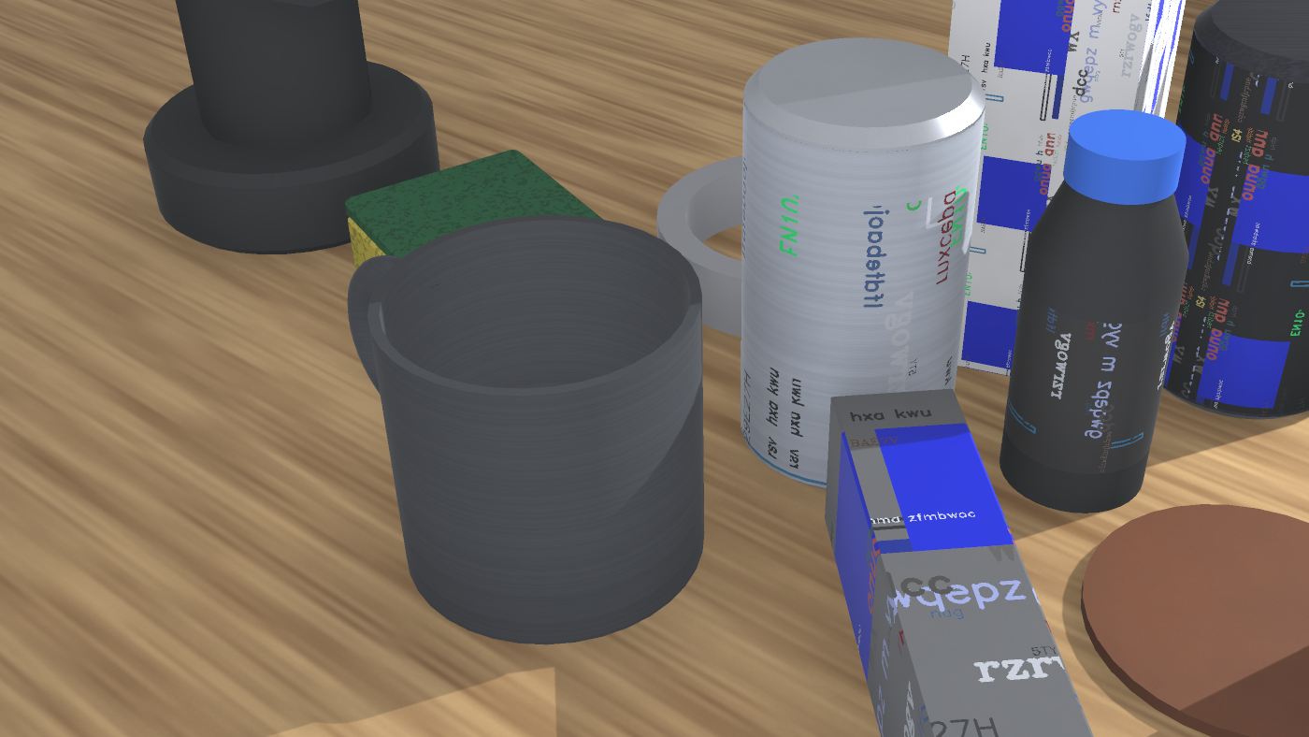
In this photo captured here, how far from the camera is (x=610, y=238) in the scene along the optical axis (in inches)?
16.96

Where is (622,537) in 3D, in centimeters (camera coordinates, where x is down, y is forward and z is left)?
(4.4, 39.7, 0.8)

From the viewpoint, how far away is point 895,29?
29.44 inches

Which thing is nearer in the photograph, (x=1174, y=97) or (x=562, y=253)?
(x=562, y=253)

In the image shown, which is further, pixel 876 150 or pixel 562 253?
pixel 562 253

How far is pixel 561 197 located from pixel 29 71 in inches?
13.15

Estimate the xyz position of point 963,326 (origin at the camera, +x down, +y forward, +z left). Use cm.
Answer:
(-1.4, 50.3, -10.3)

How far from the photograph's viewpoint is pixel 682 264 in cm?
41.1

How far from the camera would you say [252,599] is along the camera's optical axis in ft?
1.409

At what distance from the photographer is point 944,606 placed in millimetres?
355

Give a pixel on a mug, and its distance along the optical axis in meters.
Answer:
(540, 465), 0.376 meters

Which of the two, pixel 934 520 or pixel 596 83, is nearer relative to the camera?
pixel 934 520

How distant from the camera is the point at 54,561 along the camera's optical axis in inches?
17.50

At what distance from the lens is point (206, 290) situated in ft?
1.855

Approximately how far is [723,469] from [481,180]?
6.40 inches

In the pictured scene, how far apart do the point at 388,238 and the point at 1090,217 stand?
0.808 ft

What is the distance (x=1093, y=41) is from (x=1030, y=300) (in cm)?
7.7

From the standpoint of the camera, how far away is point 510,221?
1.419 ft
